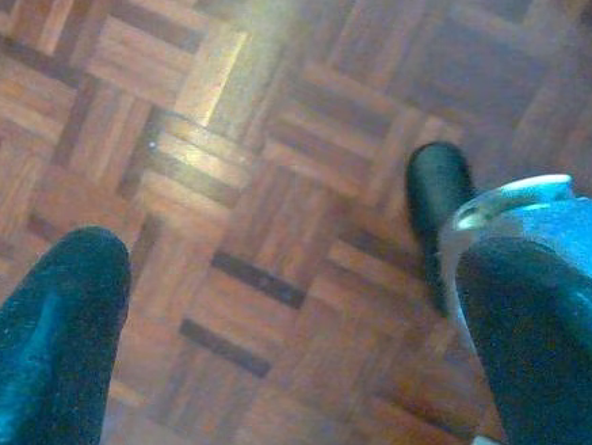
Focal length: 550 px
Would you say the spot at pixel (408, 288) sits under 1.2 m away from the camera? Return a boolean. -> True
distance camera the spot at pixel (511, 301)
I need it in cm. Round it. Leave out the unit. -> 9
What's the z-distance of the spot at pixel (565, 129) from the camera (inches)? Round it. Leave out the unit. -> 24
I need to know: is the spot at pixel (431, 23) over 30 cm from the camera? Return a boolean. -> True
